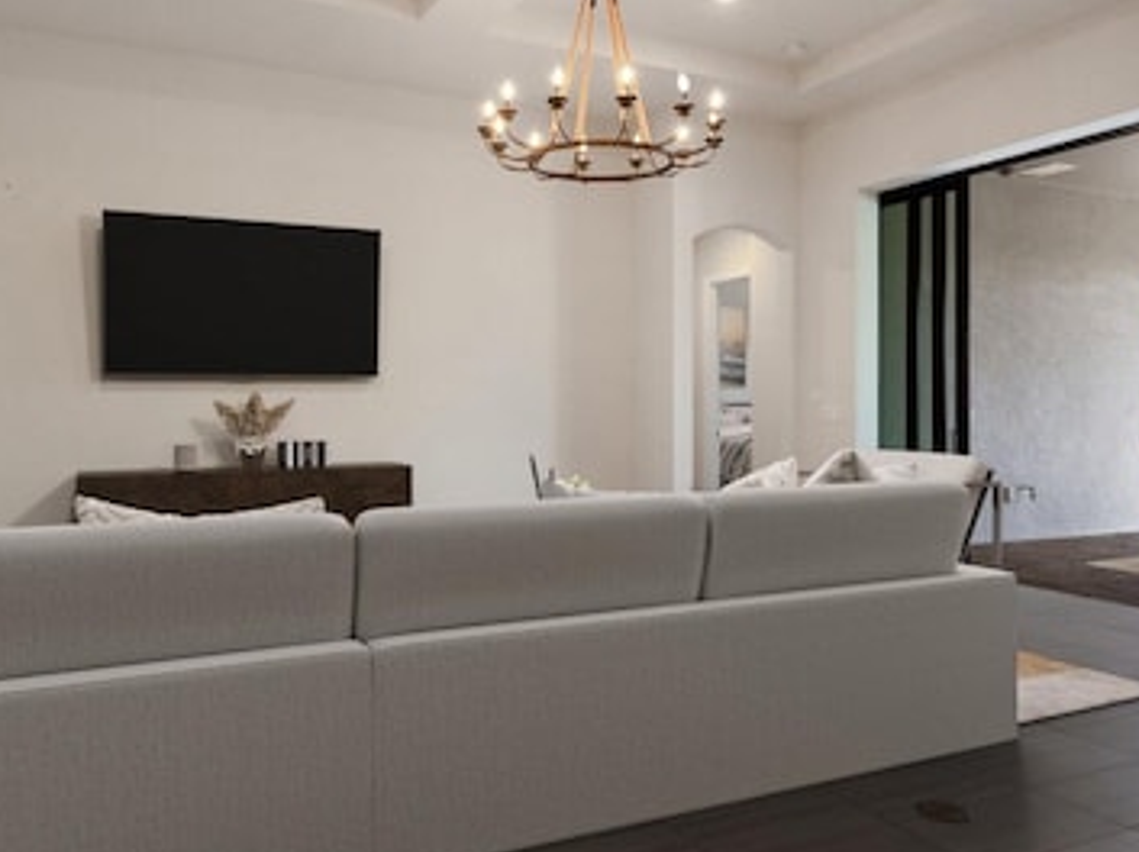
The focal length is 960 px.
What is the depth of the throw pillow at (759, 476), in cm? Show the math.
Opposite edges: (722, 489), (799, 476)
Physical span ≈ 29.9 cm
Apparent span = √((799 - 722)² + (489 - 476)²) = 78 px
Depth = focal length · physical span / apparent span = 960 · 29.9 / 78 = 368.0 cm
